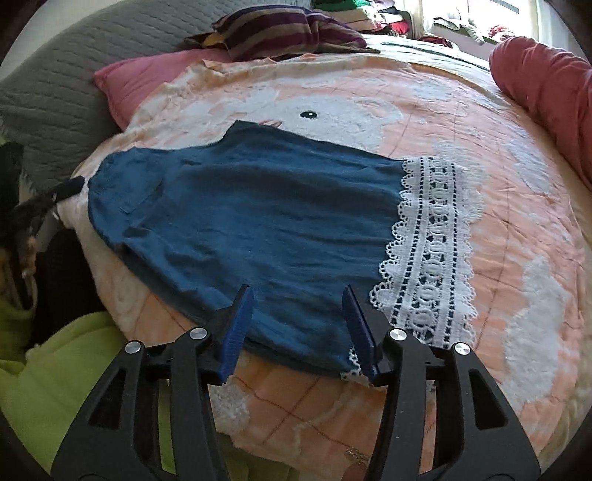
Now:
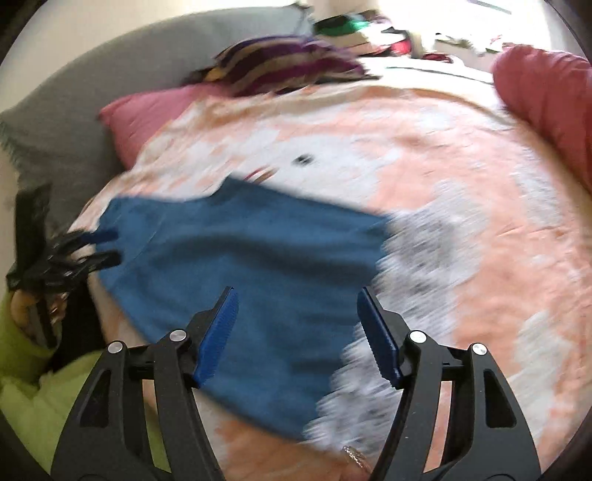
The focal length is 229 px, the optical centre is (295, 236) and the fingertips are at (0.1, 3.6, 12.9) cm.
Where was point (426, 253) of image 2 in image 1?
[439, 190]
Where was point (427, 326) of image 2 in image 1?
[444, 252]
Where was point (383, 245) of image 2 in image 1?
[400, 181]
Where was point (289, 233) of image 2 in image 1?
[304, 169]
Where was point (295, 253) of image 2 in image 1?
[312, 185]
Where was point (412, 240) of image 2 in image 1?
[426, 178]
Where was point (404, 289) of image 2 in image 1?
[422, 219]
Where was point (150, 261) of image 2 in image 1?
[152, 207]
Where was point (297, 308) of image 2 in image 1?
[318, 234]
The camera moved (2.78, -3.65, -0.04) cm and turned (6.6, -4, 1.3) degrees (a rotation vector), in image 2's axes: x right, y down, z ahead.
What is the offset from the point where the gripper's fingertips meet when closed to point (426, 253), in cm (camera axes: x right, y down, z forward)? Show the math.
In image 1: (439, 190)
Lens distortion: too large to triangulate
Depth: about 16.0 cm
Right of the camera: about 10.4 cm
Down from the camera: about 1.4 cm
From the fingertips = (right, down, depth) - fingertips = (10.4, 1.4, 16.0) - (0.1, 3.6, 12.9) = (10.3, -2.2, 3.1) cm
Between the fingers? no
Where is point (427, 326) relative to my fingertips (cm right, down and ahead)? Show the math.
In image 1: (444, 252)
Lens distortion: too large to triangulate
Depth: about 12.6 cm
Right of the camera: about 8.9 cm
Down from the camera: about 6.1 cm
From the fingertips = (right, down, depth) - fingertips = (8.9, 6.1, 12.6) - (0.1, 3.6, 12.9) = (8.8, 2.5, -0.3) cm
Between the fingers? no
